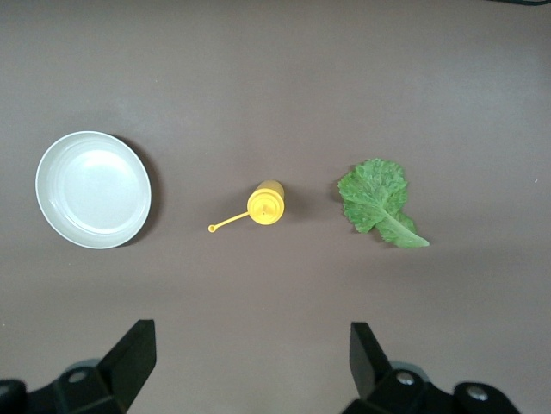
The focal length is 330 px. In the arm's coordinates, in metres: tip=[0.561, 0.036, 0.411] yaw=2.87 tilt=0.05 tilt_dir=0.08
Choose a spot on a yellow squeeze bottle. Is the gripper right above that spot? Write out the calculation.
Yellow squeeze bottle: pixel (264, 204)
Spot straight below the gripper: (281, 210)
Error right in the picture: about -0.016 m
Error up in the picture: about 0.029 m
Picture right, in the arm's axes = (cos(yaw), sin(yaw)) = (cos(2.87), sin(2.87)) = (-0.963, 0.268)
Picture up, in the arm's axes = (-sin(yaw), cos(yaw)) = (-0.268, -0.963)
Move = error right * picture right + error up * picture up = -0.016 * (-0.963, 0.268) + 0.029 * (-0.268, -0.963) = (0.008, -0.032) m
Target = tip + move = (0.561, 0.036) + (0.008, -0.032) = (0.569, 0.004) m
Length of the move = sqrt(0.008^2 + (-0.032)^2) = 0.033 m
Lined up (within 0.02 m)? 0.033 >= 0.02, so no
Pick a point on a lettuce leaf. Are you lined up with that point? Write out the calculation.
Lettuce leaf: pixel (374, 191)
Spot straight below the gripper: (281, 210)
Error right in the picture: about 0.152 m
Error up in the picture: about 0.033 m
Picture right, in the arm's axes = (cos(yaw), sin(yaw)) = (cos(2.87), sin(2.87)) = (-0.963, 0.268)
Picture up, in the arm's axes = (-sin(yaw), cos(yaw)) = (-0.268, -0.963)
Move = error right * picture right + error up * picture up = 0.152 * (-0.963, 0.268) + 0.033 * (-0.268, -0.963) = (-0.155, 0.009) m
Target = tip + move = (0.561, 0.036) + (-0.155, 0.009) = (0.406, 0.045) m
Length of the move = sqrt((-0.155)^2 + 0.009^2) = 0.155 m
Lined up (within 0.02 m)? 0.155 >= 0.02, so no
